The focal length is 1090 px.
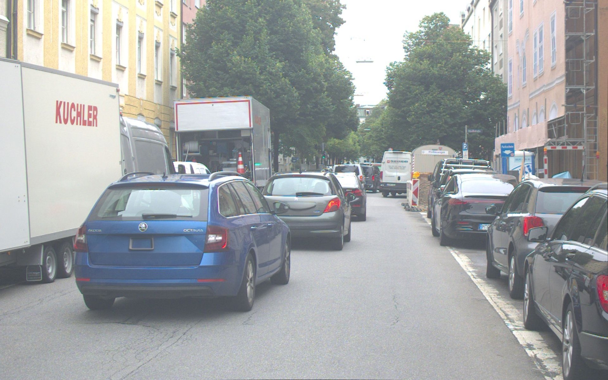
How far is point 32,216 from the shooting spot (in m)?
13.1

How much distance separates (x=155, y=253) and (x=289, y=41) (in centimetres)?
4340

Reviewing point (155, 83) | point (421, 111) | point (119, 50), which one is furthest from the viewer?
point (421, 111)

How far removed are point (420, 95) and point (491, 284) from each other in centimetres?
5336

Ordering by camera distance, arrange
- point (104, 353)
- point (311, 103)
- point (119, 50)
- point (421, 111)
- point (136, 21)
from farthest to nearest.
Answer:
1. point (421, 111)
2. point (311, 103)
3. point (136, 21)
4. point (119, 50)
5. point (104, 353)

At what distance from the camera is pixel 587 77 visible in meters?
46.1

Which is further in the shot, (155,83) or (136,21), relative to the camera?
(155,83)

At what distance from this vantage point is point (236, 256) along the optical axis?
34.5ft

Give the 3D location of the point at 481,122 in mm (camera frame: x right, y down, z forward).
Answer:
(11216, -3959, 67634)

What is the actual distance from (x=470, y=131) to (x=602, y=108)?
2416cm

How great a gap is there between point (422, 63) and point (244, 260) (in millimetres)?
57951

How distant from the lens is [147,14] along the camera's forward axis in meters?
48.6

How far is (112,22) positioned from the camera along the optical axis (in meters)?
42.8

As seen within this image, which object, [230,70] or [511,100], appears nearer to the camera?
[230,70]

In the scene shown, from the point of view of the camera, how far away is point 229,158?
37390 mm

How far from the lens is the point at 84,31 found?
3919 centimetres

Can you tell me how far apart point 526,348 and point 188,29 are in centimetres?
5022

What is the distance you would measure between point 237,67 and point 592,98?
16.8 m

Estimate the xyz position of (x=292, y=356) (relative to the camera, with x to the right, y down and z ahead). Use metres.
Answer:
(-0.08, 1.40, 8.97)

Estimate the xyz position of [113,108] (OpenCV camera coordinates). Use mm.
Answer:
(-2973, -1220, 17145)

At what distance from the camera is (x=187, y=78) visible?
2289 inches

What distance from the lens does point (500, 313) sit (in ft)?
38.8

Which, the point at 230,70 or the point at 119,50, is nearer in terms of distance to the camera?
the point at 119,50
